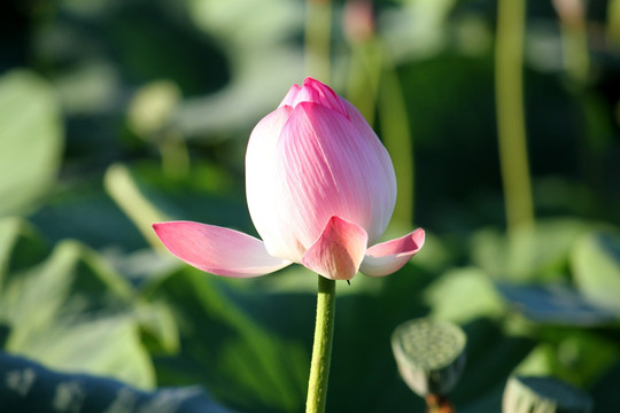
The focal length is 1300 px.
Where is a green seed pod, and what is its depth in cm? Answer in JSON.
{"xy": [429, 355], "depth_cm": 104.2}
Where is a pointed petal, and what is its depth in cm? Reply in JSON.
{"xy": [217, 249], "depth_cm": 88.8}
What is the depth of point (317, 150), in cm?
86.3
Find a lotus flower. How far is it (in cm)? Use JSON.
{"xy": [307, 197], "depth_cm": 85.9}
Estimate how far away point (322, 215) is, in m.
0.865
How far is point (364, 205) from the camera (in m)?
0.867
